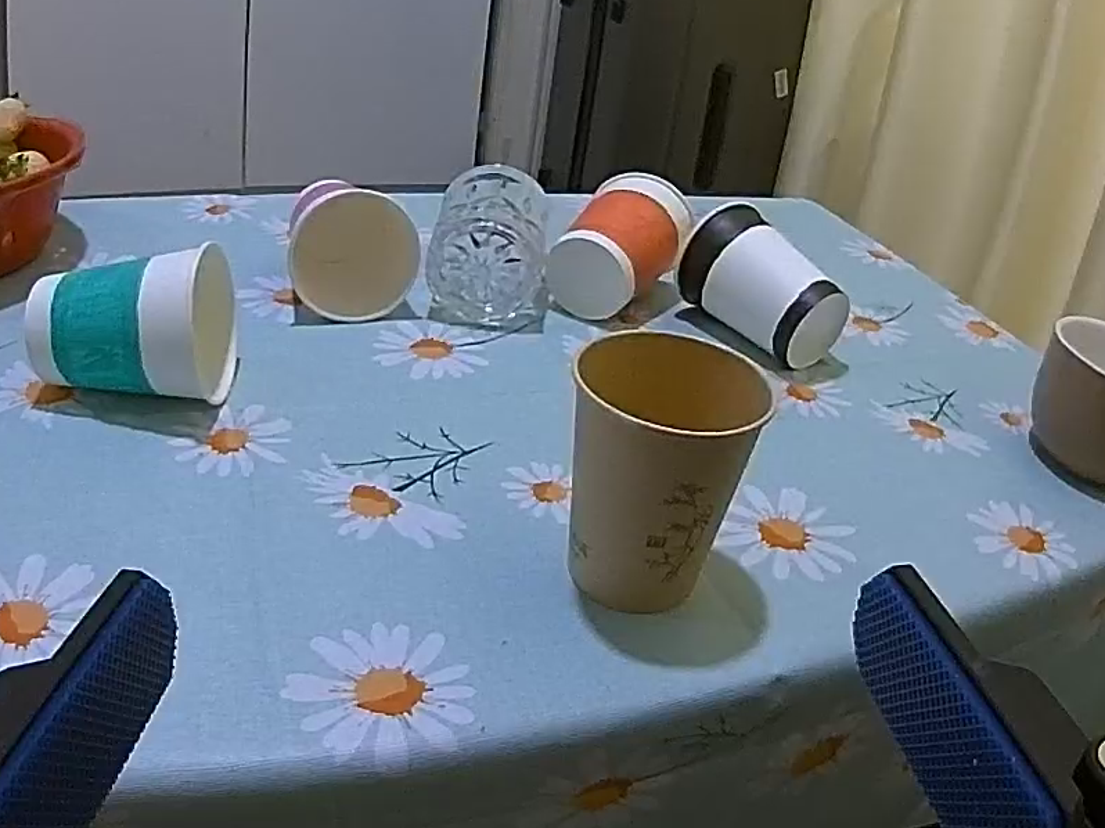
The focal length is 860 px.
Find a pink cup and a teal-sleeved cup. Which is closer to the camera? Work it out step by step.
Pink cup: at (349, 248), depth ≈ 46.7 cm
Teal-sleeved cup: at (133, 327), depth ≈ 35.0 cm
Depths: 35.0 < 46.7
Answer: teal-sleeved cup
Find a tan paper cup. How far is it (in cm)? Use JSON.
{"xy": [663, 474], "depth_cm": 26.8}
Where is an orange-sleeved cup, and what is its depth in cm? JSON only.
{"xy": [619, 243], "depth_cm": 49.9}
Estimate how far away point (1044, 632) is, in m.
0.348
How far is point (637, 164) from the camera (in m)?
1.433
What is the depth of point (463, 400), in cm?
42.4
